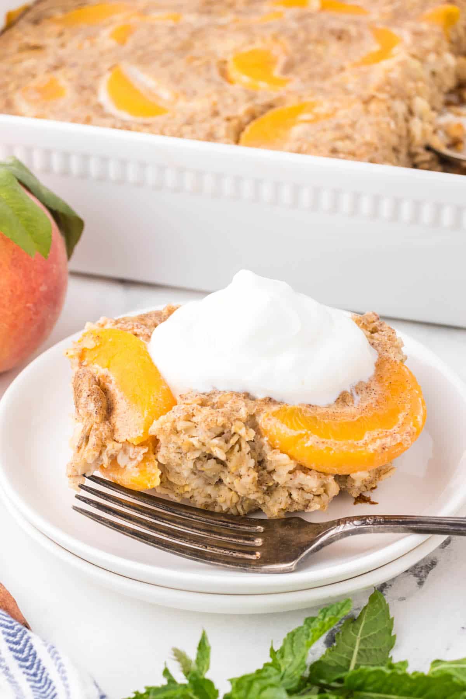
Tell me if the serving of oatmeal bake near (235,426) is nearer to the camera than 200 mm.
A) Yes
B) No
B
What's the range from the camera to the sliced peach on top of bake near (353,424)?
A) 201 mm
B) 714 mm
C) 378 mm
C
What's the z-distance of the whipped cream dollop near (262,345) from the camera?
A) 389 mm
B) 844 mm
C) 264 mm
D) 573 mm
A
How far into the scene is the mint sprig near (358,642), counting from the camera?
A) 200 mm
B) 350 mm
B
